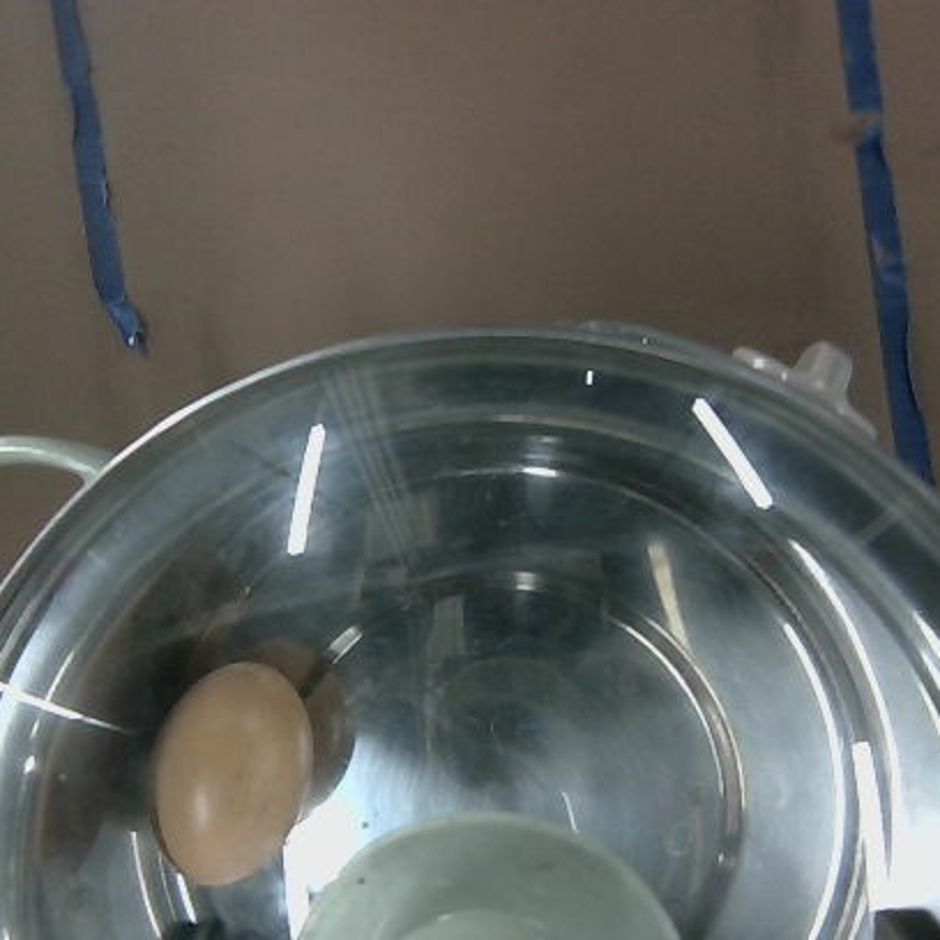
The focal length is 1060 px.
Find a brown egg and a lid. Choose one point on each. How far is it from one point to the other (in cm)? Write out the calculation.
Brown egg: at (233, 754), depth: about 27.6 cm
Lid: at (590, 581), depth: about 29.5 cm
Difference across the image: about 10.4 cm
Depth difference = 29.5 - 27.6 = 1.9 cm
Distance = sqrt(difference across the image^2 + depth difference^2) = sqrt(10.4^2 + 1.9^2) = 10.6 cm
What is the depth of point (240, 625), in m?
0.285
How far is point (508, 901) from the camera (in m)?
0.170
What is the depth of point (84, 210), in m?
0.343
